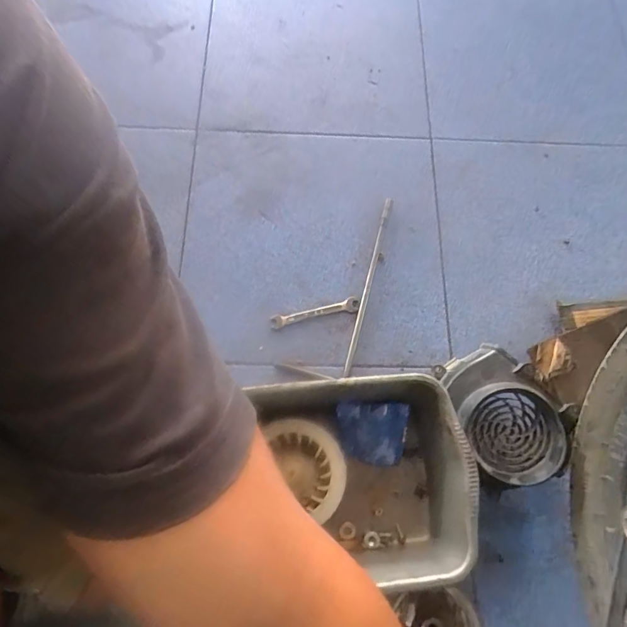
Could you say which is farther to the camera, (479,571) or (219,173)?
(219,173)

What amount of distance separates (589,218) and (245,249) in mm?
564

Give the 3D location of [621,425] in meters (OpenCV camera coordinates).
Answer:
(0.324, 0.118, 0.452)

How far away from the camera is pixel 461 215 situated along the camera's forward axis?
0.72 m

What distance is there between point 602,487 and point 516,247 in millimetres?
375

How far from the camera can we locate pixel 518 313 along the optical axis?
65.0cm

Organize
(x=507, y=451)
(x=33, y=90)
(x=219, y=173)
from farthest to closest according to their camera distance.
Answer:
(x=219, y=173) → (x=507, y=451) → (x=33, y=90)

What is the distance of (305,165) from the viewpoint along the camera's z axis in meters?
0.76

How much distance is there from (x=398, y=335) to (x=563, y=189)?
38.7 centimetres

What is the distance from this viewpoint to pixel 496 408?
52.6cm

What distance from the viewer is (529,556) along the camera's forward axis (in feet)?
1.78

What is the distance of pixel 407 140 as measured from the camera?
2.520 ft

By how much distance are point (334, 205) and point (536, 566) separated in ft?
1.92

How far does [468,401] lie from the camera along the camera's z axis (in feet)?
1.74

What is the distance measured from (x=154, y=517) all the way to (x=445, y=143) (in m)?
0.79

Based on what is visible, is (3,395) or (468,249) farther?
(468,249)

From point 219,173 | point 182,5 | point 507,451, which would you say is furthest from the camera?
point 182,5

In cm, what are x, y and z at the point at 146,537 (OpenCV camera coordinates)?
(-5.3, 7.2, 13.7)

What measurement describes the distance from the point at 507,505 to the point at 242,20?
1.11m

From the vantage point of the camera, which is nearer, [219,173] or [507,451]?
[507,451]

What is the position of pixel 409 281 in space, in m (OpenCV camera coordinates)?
(0.149, -0.050, 0.664)

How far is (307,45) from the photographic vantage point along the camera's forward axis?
887 mm

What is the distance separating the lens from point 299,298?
0.65m
